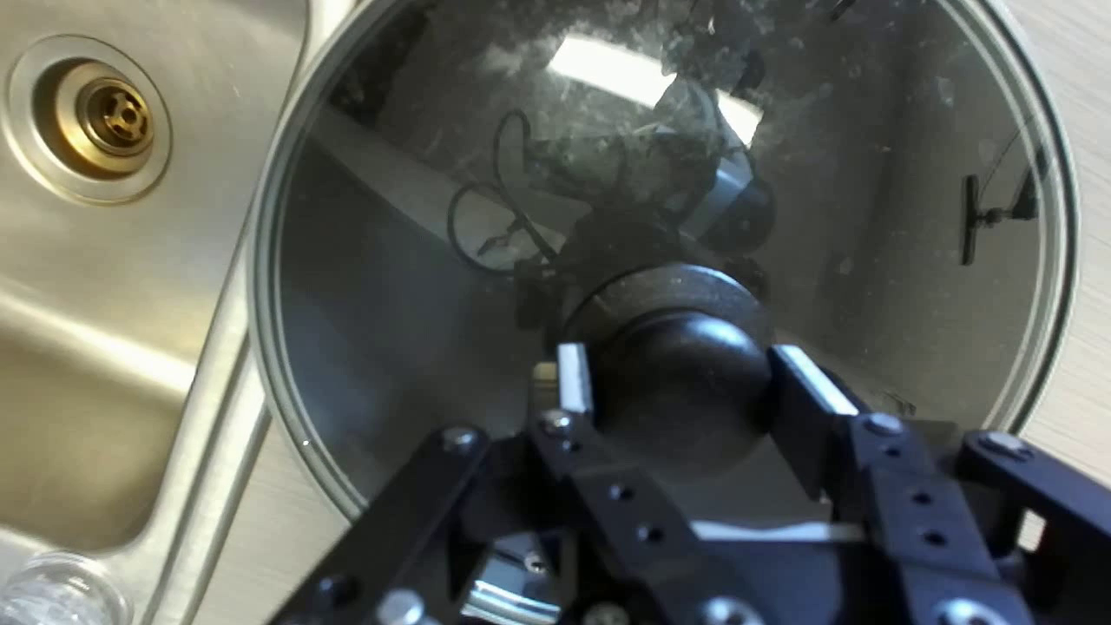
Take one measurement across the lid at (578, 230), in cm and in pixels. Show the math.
Actual span ≈ 24.4 cm
Opposite edges: (254, 271), (1070, 168)
Apparent span = √((1070 − 254)² + (271 − 168)²) = 822 px
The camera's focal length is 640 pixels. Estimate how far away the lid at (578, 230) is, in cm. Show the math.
Depth = focal length × actual span / apparent span = 640 × 24.4 / 822 = 19.0 cm
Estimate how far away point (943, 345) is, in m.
0.211
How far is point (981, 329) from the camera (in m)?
0.206
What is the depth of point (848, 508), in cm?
12.3
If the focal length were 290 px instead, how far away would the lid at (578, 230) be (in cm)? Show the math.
Depth = focal length × actual span / apparent span = 290 × 24.4 / 822 = 8.6 cm
